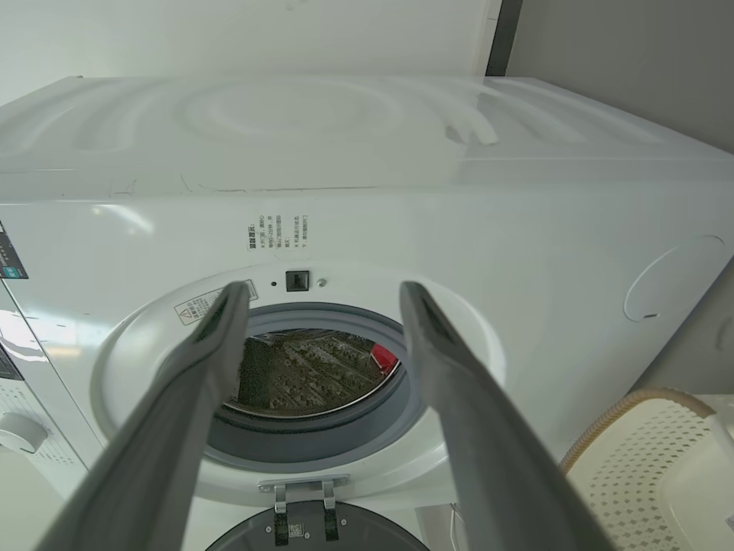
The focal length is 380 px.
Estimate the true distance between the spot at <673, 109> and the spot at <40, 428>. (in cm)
87.7 centimetres.
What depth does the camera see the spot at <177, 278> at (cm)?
29.9 centimetres.
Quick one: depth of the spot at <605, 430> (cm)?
45.3 centimetres.
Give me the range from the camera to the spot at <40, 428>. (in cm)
39.1 centimetres.
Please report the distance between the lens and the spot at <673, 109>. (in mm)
511 millimetres.
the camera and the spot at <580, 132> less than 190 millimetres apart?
No.
